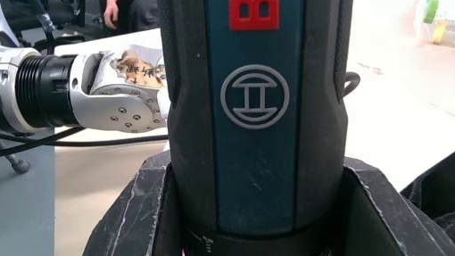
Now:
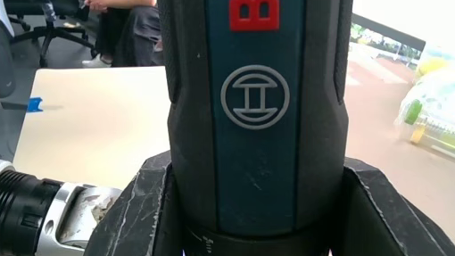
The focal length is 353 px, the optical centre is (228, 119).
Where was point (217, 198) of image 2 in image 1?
on the gripper
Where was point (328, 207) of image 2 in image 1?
on the gripper
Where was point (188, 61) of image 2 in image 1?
on the gripper
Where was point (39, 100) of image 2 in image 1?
hidden
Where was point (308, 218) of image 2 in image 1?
on the gripper
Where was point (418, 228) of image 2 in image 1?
on the gripper
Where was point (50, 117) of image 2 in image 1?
hidden
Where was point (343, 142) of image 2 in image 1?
on the gripper
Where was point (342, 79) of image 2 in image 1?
on the gripper
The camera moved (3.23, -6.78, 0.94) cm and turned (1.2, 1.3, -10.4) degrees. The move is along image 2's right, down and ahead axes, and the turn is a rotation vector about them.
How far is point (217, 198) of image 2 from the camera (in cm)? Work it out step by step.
In image 1: it moves with the camera, so can't triangulate
Estimated depth ~ 6.8 cm
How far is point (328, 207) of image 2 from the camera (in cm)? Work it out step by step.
In image 1: it moves with the camera, so can't triangulate
Estimated depth ~ 7.4 cm
